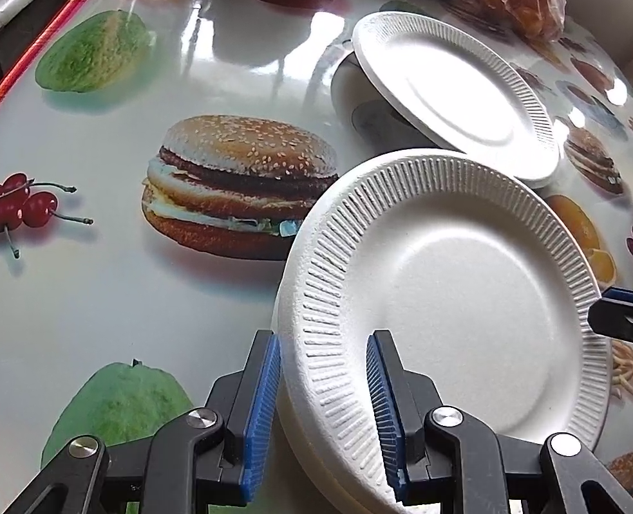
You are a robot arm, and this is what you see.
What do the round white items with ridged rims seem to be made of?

They seem to be made of paper or a similar disposable material.

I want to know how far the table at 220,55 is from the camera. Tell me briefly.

The depth of the table at 220,55 is 21.9 centimeters.

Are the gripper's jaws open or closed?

Open

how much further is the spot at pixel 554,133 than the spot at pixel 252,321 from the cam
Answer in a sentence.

The spot at pixel 554,133 sits deeper in the scene than the spot at pixel 252,321, by 10.9 centimeters.

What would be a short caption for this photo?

Gripper reaching for disposable plates

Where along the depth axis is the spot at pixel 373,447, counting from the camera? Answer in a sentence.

From where the picture was taken, the spot at pixel 373,447 is about 12.0 centimeters away.

